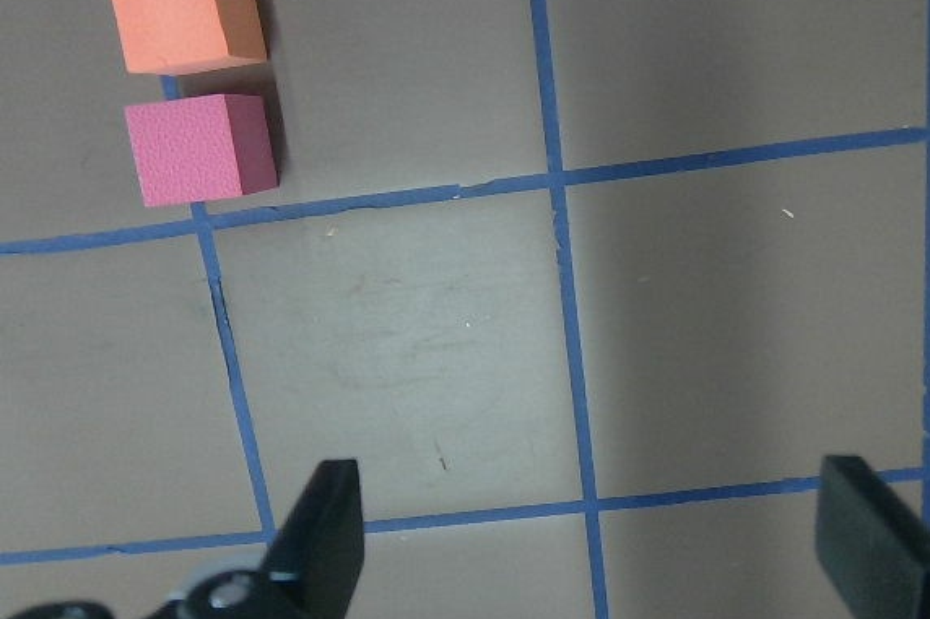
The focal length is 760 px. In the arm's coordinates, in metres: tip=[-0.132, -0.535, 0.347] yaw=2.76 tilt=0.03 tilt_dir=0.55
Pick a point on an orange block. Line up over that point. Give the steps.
Orange block: at (186, 2)
Spot straight below the gripper: (572, 221)
Error right in the picture ≈ -0.213 m
Error up in the picture ≈ 0.136 m
Picture right, in the arm's axes = (cos(yaw), sin(yaw)) = (cos(2.76), sin(2.76)) = (-0.928, 0.372)
Picture up, in the arm's axes = (-sin(yaw), cos(yaw)) = (-0.372, -0.928)
Move = error right * picture right + error up * picture up = -0.213 * (-0.928, 0.372) + 0.136 * (-0.372, -0.928) = (0.147, -0.205) m
New position = tip + move = (-0.132, -0.535) + (0.147, -0.205) = (0.015, -0.740) m
Distance to move = sqrt(0.147^2 + (-0.205)^2) = 0.252 m
Lined up already (within 0.02 m)? 0.252 >= 0.02, so no
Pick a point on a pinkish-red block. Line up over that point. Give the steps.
Pinkish-red block: at (200, 148)
Spot straight below the gripper: (572, 221)
Error right in the picture ≈ -0.215 m
Error up in the picture ≈ 0.056 m
Picture right, in the arm's axes = (cos(yaw), sin(yaw)) = (cos(2.76), sin(2.76)) = (-0.928, 0.372)
Picture up, in the arm's axes = (-sin(yaw), cos(yaw)) = (-0.372, -0.928)
Move = error right * picture right + error up * picture up = -0.215 * (-0.928, 0.372) + 0.056 * (-0.372, -0.928) = (0.179, -0.132) m
New position = tip + move = (-0.132, -0.535) + (0.179, -0.132) = (0.047, -0.667) m
Distance to move = sqrt(0.179^2 + (-0.132)^2) = 0.222 m
Lined up already (within 0.02 m)? 0.222 >= 0.02, so no
